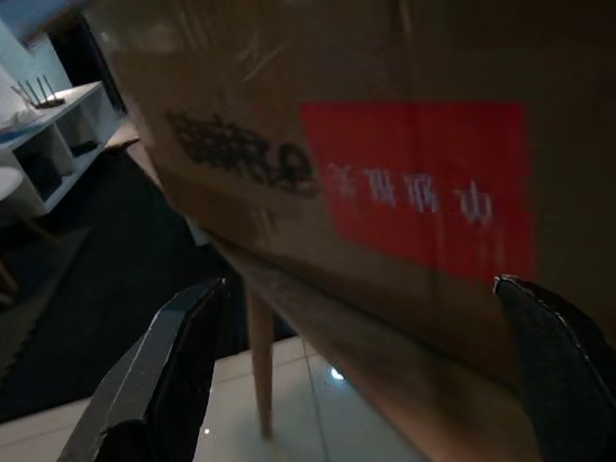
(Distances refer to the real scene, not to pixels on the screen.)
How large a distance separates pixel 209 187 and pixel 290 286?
0.341ft

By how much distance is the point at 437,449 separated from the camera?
183 millimetres

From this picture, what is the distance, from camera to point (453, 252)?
0.18 m

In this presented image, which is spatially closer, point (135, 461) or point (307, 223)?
point (135, 461)

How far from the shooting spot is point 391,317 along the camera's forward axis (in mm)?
240

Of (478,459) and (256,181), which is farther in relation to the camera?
(256,181)

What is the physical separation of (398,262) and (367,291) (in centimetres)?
4.1

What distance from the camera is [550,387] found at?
0.277 ft

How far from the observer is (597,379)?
7.0 cm

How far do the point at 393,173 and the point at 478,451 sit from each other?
0.11 metres

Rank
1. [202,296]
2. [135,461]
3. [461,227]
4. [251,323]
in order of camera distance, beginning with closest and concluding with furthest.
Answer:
[135,461], [202,296], [461,227], [251,323]

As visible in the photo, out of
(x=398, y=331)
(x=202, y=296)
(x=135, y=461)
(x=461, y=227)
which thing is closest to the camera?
(x=135, y=461)

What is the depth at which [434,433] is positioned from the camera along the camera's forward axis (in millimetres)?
189

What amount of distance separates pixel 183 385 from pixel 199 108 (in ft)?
0.79

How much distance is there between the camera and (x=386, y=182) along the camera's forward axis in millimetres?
190

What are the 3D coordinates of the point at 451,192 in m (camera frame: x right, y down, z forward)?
(0.052, -0.014, 0.166)

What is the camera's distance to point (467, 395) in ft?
0.65

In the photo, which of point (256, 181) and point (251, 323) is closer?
point (256, 181)

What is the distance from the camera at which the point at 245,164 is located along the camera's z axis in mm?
284

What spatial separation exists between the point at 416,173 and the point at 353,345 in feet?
0.34

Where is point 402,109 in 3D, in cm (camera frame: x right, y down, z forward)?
(3.4, -4.4, 16.4)

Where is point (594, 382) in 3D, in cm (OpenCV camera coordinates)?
(4.4, 2.3, 7.0)
